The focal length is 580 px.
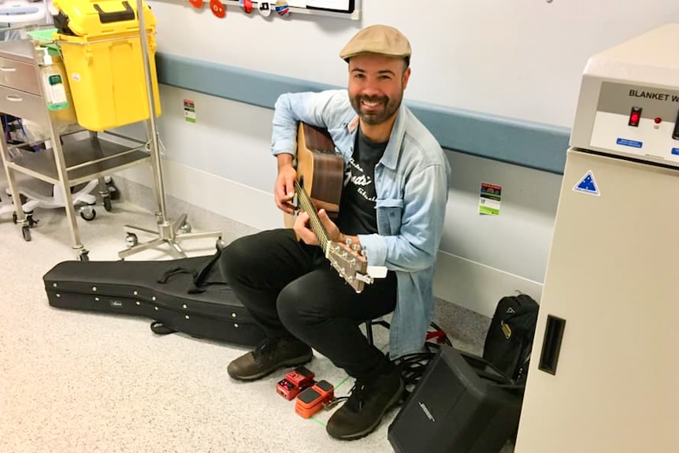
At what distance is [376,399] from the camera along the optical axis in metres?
1.80

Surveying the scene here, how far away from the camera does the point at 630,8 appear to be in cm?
152

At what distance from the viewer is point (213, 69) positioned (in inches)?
98.2

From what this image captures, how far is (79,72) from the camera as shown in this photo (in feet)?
7.64

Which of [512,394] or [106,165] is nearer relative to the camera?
[512,394]

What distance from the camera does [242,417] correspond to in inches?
72.5

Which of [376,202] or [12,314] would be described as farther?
[12,314]

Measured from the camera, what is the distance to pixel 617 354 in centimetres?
107

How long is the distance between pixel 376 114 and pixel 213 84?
1.11 m

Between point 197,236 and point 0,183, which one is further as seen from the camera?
point 0,183

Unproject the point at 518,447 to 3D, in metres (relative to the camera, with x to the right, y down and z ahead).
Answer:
(0.39, 0.48, 1.26)

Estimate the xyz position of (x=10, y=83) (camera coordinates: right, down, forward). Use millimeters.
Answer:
(-1414, -613, 2488)

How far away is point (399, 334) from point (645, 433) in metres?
0.82

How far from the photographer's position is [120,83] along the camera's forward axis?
8.00 ft

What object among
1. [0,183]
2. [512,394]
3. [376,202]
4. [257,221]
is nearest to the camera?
[512,394]

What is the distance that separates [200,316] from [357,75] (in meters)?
1.06

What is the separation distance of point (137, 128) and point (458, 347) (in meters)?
2.02

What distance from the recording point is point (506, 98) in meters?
1.81

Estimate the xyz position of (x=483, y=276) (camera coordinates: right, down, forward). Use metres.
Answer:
(0.51, 0.18, 2.06)

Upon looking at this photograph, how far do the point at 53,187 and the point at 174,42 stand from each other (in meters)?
1.14

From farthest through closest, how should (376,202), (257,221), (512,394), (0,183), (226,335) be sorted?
(0,183), (257,221), (226,335), (376,202), (512,394)

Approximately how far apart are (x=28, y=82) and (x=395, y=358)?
1.86 m

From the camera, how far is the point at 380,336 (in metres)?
2.25
